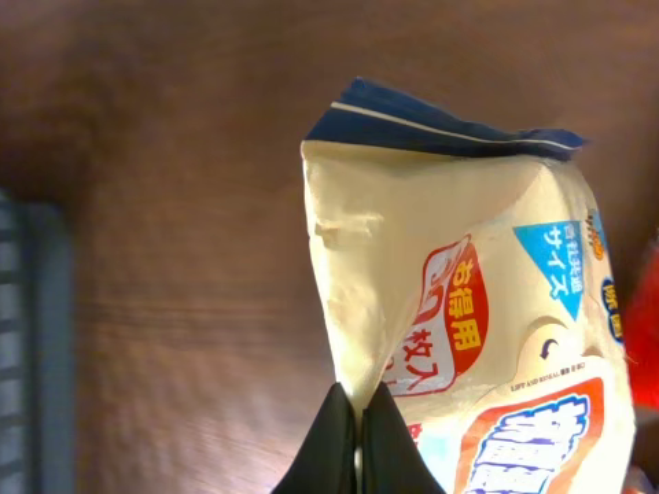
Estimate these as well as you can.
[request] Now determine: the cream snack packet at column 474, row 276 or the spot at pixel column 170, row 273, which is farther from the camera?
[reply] The spot at pixel column 170, row 273.
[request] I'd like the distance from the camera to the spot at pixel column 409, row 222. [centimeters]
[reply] 9.6 cm.
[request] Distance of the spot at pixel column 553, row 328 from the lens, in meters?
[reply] 0.102 m.
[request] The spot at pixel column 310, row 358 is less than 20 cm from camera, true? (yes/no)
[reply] No.
